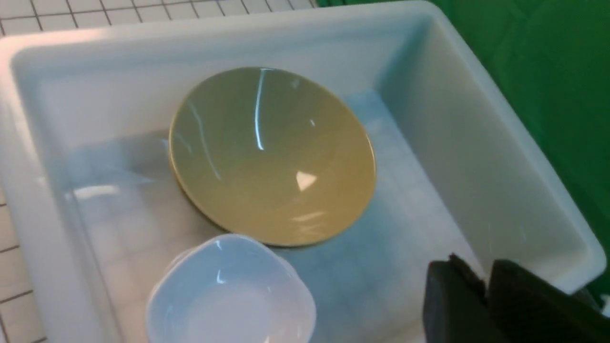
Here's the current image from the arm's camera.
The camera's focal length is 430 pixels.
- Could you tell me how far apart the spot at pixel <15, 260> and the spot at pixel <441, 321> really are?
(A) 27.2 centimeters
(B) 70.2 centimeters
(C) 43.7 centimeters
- C
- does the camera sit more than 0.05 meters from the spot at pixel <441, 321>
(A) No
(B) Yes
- B
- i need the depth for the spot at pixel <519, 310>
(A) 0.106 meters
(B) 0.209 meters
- A
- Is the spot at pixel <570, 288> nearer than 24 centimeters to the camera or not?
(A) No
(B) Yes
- A
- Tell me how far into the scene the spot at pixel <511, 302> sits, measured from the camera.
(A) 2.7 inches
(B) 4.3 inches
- B
